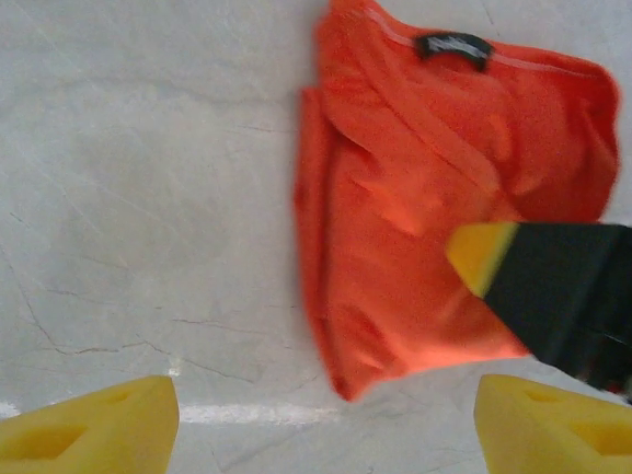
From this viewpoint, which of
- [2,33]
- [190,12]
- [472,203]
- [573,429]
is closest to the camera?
[573,429]

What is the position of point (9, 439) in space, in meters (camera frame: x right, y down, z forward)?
(-0.048, 0.031, 0.067)

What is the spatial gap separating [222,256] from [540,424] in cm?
16.5

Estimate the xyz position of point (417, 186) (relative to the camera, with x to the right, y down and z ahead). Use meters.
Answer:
(0.048, -0.024, 0.204)

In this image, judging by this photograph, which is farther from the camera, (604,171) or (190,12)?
(604,171)

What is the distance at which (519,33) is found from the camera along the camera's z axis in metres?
0.258

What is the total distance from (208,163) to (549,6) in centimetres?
23.4

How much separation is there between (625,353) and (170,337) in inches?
7.70

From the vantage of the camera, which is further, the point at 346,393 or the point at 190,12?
the point at 346,393

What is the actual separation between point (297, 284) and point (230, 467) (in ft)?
0.347

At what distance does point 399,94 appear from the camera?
8.05 inches

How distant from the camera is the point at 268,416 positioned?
23.4cm

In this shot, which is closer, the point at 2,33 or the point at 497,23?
the point at 2,33

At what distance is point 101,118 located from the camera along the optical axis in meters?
0.180

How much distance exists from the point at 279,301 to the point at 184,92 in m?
0.111

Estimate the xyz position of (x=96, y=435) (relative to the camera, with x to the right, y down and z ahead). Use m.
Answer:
(-0.034, 0.031, 0.067)

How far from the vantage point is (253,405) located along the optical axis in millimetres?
230

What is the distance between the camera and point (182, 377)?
212 mm

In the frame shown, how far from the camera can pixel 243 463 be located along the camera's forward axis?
0.233 m

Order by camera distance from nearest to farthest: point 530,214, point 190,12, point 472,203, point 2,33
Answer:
1. point 2,33
2. point 190,12
3. point 472,203
4. point 530,214

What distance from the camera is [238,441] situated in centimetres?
23.0

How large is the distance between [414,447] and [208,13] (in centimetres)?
27.8

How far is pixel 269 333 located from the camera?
0.227 meters
